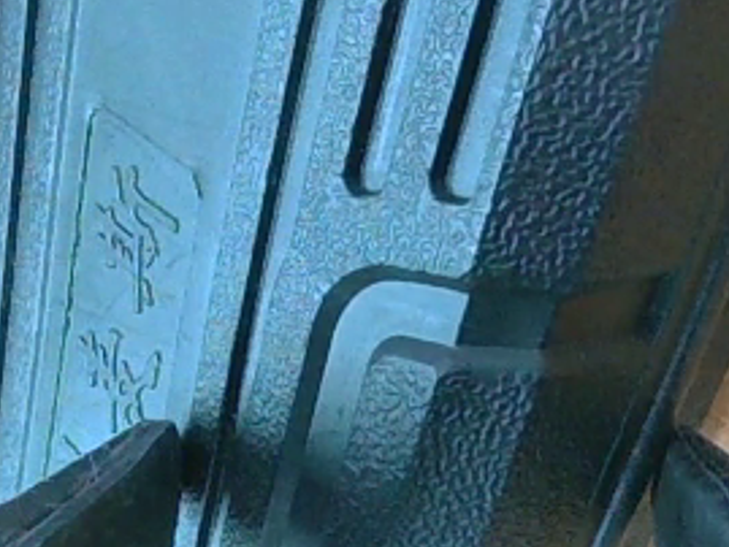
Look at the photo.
The distance between the lens and the surface at (x=727, y=185) is 4.3 inches.
The camera is separated from the surface at (x=90, y=421) by 6.5 inches.
Measured from the camera, the surface at (x=321, y=293) is 4.7 inches away.
The surface at (x=405, y=299) appears at a camera distance of 4.4 inches.
In this image, the depth of the surface at (x=361, y=74) is roughly 4.3 inches.
The distance between the lens and the surface at (x=134, y=467) is 5.1 inches.
Measured in 3D, the distance from the surface at (x=405, y=299) to the surface at (x=134, y=467) is 1.7 inches.
From where the picture was taken, the surface at (x=296, y=421) is about 5.0 inches away.
